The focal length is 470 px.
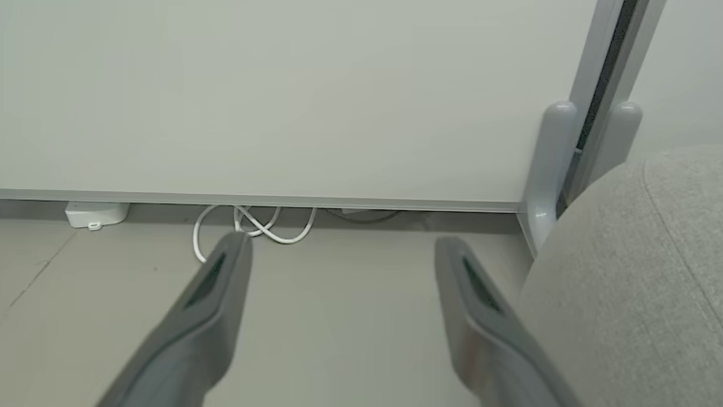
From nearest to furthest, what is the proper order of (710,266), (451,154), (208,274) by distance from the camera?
(208,274) < (710,266) < (451,154)

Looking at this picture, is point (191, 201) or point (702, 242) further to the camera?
point (191, 201)

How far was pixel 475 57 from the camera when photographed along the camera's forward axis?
573 mm

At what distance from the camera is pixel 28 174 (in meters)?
0.72

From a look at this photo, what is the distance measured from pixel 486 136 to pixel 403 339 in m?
0.29

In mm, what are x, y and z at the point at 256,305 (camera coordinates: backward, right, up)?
(-645, -148, -144)

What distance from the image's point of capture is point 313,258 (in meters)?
0.72

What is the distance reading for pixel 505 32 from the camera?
1.814 ft

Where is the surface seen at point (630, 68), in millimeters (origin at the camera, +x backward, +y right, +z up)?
(-572, 325, 163)

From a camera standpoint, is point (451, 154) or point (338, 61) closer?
point (338, 61)

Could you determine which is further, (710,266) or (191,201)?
(191,201)

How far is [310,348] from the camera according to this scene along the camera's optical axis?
0.59 meters

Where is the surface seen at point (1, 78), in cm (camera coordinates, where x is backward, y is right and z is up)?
(-61.4, -49.4, 17.2)

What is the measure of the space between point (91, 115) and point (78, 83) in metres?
0.05

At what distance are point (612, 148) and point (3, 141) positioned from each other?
0.88m

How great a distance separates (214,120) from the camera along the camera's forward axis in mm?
641

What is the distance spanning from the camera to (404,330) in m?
0.62

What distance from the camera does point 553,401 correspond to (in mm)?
66

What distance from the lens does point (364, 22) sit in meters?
0.55

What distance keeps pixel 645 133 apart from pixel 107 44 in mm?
709

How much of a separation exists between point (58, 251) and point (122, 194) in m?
0.14

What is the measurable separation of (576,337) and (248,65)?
483 mm

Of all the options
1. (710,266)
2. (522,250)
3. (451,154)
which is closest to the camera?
(710,266)
